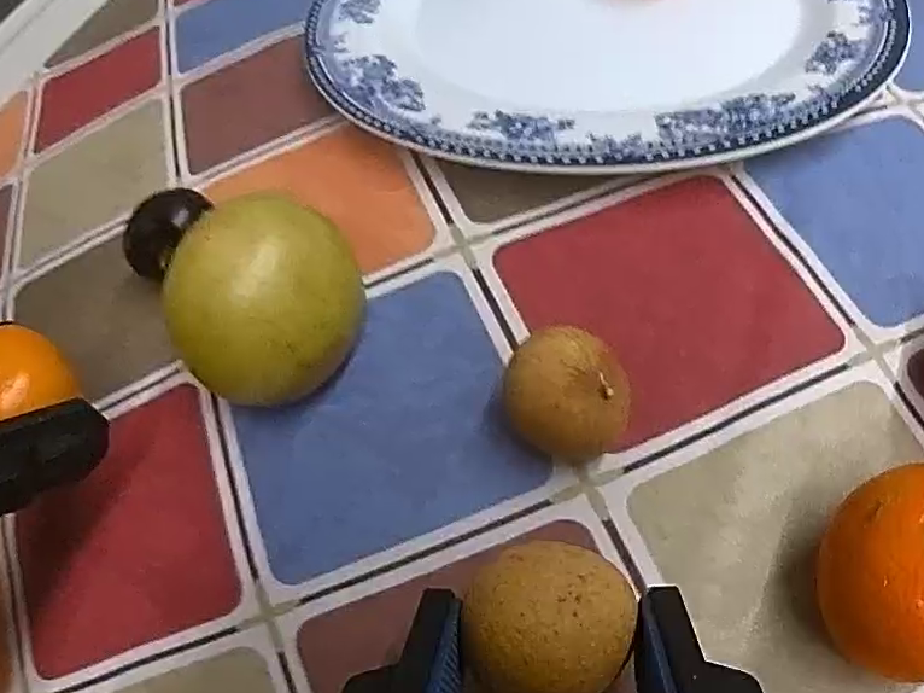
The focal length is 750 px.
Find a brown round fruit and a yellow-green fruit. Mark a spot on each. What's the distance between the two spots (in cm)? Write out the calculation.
Brown round fruit: pixel (548, 611), depth ~ 10.6 cm
Yellow-green fruit: pixel (259, 284), depth ~ 15.0 cm
Gap across the image ~ 8.4 cm
Depth gap = 15.0 - 10.6 = 4.4 cm
Straight-line distance = sqrt(gap across the image**2 + depth gap**2) = sqrt(8.4**2 + 4.4**2) = 9.5 cm
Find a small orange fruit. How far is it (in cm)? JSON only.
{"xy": [916, 578], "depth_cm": 11.4}
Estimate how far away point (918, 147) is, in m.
0.201
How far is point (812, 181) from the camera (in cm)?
19.7
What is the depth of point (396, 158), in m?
0.216
